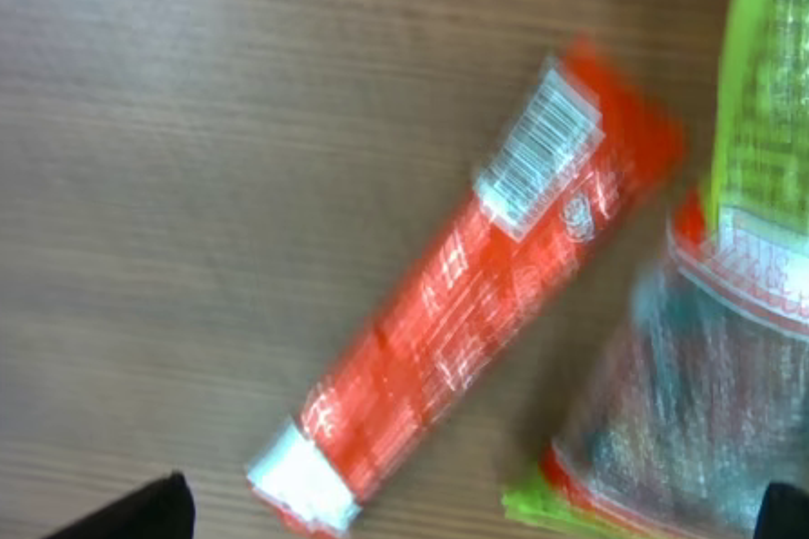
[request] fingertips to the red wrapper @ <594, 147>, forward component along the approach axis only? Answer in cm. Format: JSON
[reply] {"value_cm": 7.0}
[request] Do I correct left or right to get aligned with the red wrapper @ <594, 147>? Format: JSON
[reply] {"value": "right"}
